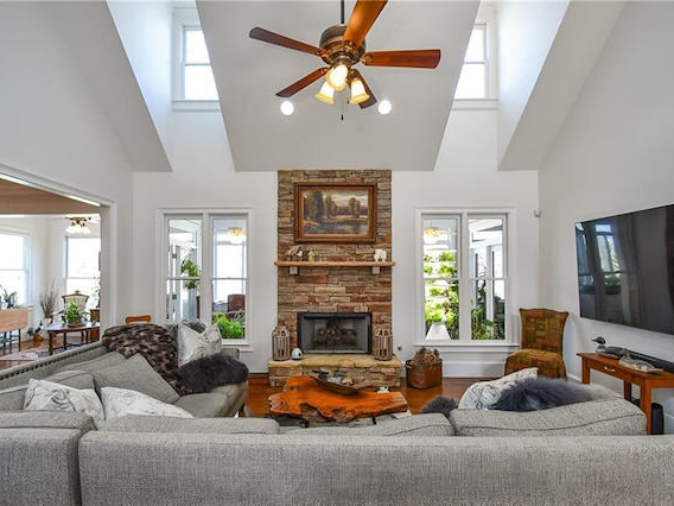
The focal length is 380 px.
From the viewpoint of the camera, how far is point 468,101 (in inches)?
196

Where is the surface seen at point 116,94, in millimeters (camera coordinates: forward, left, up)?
(4137, 2416, 1739)

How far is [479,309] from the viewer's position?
16.9ft

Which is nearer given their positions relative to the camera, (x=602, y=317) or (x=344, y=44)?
(x=344, y=44)

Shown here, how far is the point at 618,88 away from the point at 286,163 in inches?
142

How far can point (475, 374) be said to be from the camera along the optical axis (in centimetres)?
494

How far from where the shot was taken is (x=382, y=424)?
5.04ft

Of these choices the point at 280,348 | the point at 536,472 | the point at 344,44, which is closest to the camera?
the point at 536,472

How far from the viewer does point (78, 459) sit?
4.37 ft

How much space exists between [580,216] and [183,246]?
16.2ft

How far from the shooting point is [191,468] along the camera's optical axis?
131 cm

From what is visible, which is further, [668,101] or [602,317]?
[602,317]

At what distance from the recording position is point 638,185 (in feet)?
11.0

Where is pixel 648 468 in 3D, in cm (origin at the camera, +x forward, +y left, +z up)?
(130, -108, -74)

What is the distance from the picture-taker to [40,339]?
24.4 feet

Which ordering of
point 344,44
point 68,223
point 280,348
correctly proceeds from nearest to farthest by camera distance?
point 344,44
point 280,348
point 68,223

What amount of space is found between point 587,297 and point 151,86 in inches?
211

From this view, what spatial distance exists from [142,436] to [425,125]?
427 cm

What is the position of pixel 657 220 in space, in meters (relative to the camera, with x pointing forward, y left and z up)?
(2.95, -2.51, 0.25)

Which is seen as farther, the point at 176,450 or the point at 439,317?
the point at 439,317

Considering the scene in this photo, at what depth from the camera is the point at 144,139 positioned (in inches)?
182

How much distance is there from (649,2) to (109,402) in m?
4.92

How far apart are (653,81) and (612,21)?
31.7 inches
